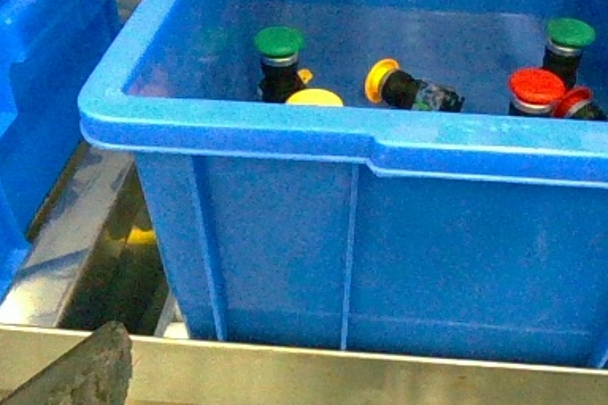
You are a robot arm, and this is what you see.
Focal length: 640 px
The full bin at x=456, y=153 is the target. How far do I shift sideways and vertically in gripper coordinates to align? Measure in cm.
right 3.7 / down 2.7
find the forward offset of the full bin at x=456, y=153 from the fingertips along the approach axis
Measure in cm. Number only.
12.9
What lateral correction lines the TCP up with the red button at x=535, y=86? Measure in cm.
right 14.9
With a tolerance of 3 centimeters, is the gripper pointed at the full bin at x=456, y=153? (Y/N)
N
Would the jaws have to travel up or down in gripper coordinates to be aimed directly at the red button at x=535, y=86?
down
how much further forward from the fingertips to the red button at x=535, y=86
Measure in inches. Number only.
15.1
